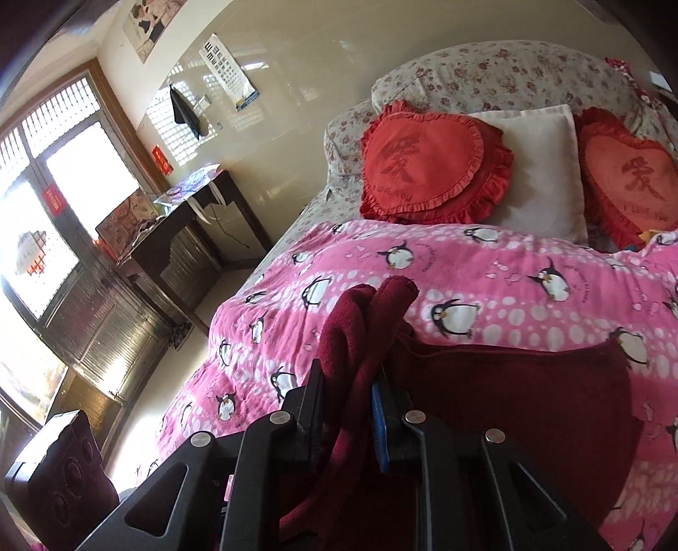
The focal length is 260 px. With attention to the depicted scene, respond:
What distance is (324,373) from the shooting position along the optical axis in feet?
0.361

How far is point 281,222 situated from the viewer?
1.699 metres

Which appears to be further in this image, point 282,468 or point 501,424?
point 501,424

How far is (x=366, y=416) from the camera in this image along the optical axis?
0.104 metres

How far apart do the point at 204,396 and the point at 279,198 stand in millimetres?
1419

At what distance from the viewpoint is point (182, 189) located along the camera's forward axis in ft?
4.575

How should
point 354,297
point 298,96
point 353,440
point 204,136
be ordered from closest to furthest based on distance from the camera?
1. point 353,440
2. point 354,297
3. point 298,96
4. point 204,136

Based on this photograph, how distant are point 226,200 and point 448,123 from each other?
1.498 m

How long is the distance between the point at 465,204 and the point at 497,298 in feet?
1.061

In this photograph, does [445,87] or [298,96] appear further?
[298,96]

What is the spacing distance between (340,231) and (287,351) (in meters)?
0.388

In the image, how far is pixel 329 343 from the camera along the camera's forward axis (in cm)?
11.5

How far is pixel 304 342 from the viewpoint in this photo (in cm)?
33.4

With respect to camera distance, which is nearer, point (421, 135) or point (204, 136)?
point (421, 135)

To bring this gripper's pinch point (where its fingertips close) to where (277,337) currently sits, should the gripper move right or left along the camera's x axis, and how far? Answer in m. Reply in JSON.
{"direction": "left", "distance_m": 0.092}

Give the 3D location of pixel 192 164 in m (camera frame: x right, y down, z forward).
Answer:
(-1.128, -1.036, 1.557)

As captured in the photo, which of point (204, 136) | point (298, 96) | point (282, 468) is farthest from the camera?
point (204, 136)

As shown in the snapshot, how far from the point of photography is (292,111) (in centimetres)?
102.8

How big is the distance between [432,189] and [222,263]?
7.528ft

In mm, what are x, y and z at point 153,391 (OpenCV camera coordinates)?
(-1475, 716, 1581)

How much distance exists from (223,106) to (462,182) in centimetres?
143.6

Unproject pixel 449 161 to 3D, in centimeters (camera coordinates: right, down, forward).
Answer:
(23.0, -29.6, 46.3)

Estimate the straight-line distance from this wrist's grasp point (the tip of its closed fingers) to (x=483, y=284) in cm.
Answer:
21.2

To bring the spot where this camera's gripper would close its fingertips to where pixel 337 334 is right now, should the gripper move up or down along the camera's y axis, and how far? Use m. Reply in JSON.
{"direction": "up", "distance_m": 0.021}

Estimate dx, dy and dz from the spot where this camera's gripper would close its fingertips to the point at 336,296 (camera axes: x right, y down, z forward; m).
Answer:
(-0.007, -0.042, 0.206)

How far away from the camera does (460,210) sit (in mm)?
487

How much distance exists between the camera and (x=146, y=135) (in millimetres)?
1437
